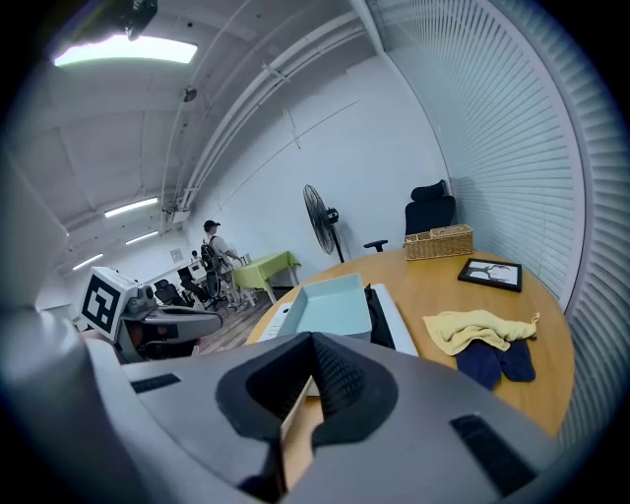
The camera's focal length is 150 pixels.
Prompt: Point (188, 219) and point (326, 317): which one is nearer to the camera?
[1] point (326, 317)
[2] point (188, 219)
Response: [1]

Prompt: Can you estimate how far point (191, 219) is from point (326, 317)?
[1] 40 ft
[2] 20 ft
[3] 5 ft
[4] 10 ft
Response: [2]

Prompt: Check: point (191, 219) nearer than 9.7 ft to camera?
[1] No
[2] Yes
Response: [1]

